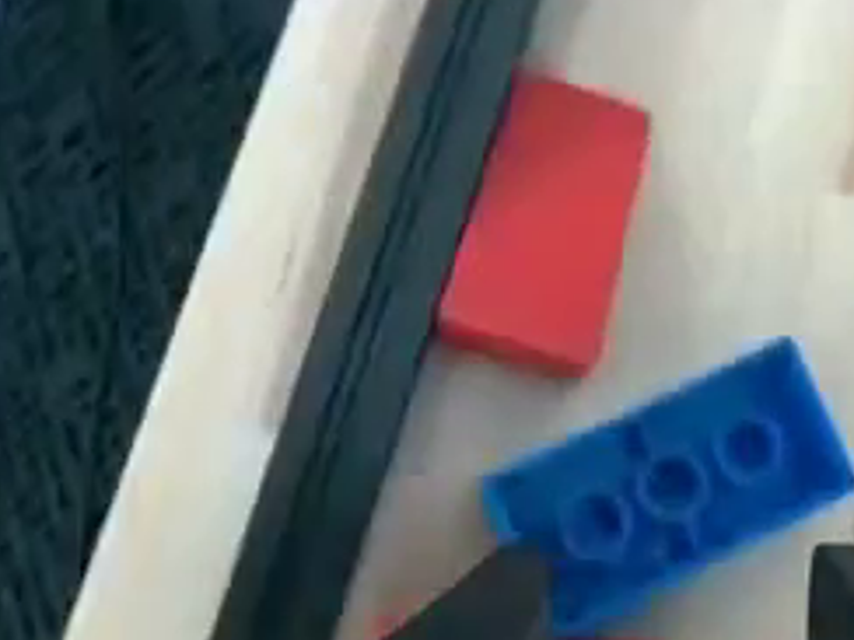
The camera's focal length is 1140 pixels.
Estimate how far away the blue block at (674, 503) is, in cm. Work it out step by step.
Real span: about 3.2 cm
Opposite edges: (630, 409), (705, 567)
Apparent span = sqrt((705 - 630)^2 + (567 - 409)^2) = 175 px
Depth = focal length * real span / apparent span = 1140 * 3.2 / 175 = 20.8 cm
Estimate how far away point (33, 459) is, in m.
0.464
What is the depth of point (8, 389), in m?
0.465
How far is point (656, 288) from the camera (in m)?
0.233
